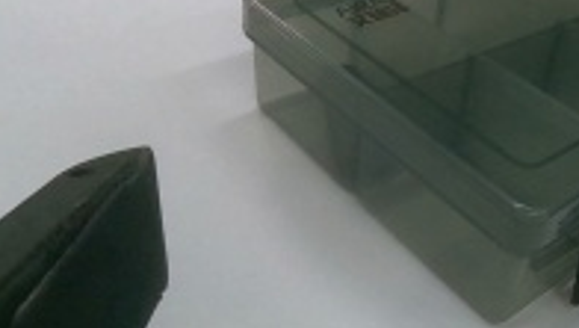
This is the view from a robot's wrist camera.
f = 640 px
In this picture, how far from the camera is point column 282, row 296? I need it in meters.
Roughly 0.183 meters from the viewpoint.
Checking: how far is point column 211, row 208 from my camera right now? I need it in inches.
Point column 211, row 208 sits about 8.2 inches away.
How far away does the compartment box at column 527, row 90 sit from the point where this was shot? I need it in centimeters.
Looks like 18.6 centimeters.
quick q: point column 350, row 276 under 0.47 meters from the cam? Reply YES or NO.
YES.
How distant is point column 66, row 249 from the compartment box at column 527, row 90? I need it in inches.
~5.9 inches
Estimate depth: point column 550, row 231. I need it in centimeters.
14.9 centimeters.
